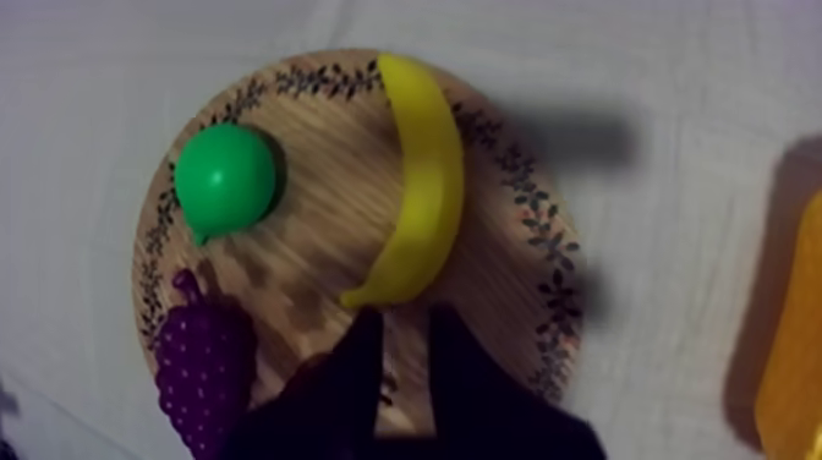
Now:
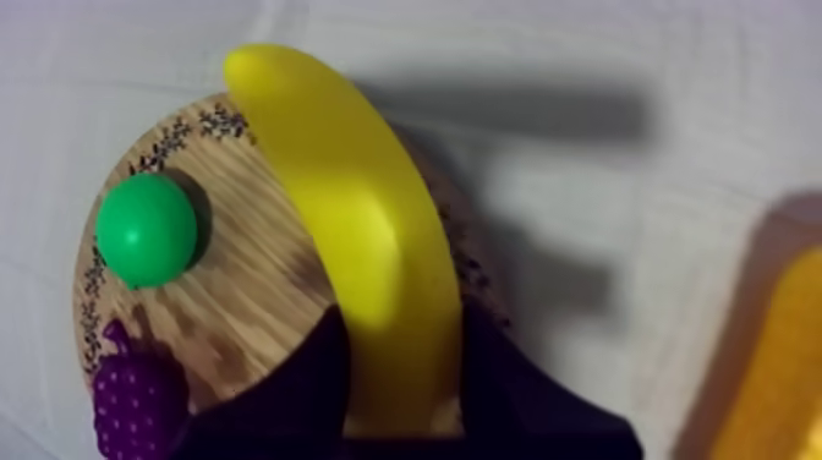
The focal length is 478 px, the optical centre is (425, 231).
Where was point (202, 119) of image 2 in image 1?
[278, 78]
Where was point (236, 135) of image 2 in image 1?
[313, 91]
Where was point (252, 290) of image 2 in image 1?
[328, 234]
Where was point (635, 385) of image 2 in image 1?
[686, 309]
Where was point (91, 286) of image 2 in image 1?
[153, 245]
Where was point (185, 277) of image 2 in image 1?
[257, 227]
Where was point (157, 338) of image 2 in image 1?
[224, 292]
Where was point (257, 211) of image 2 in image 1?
[334, 159]
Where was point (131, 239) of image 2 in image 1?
[215, 179]
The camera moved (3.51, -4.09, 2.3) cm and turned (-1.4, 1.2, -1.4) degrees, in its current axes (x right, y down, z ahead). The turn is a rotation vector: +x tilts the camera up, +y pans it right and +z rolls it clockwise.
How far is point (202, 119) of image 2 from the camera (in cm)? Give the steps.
Same point in image 1: (278, 78)
Lens distortion: too large to triangulate
Depth by eye ≈ 25.5 cm
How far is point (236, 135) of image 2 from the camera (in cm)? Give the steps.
Same point in image 1: (313, 91)
Lens distortion: too large to triangulate
Depth by eye ≈ 25.2 cm
